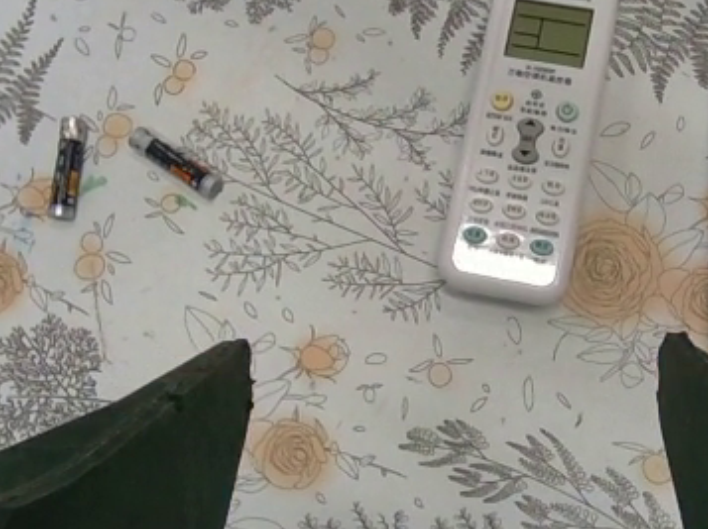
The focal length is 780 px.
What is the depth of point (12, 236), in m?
0.323
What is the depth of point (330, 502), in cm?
29.6
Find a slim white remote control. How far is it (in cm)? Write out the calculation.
Location: (506, 250)
Opposite edges: (468, 122), (592, 147)
Span in pixels = sqrt((592 - 468)^2 + (147 - 122)^2) = 126 px
Real span ≈ 4.8 cm
Distance = focal length * real span / span in pixels = 780 * 4.8 / 126 = 29.7 cm
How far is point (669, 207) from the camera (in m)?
0.308
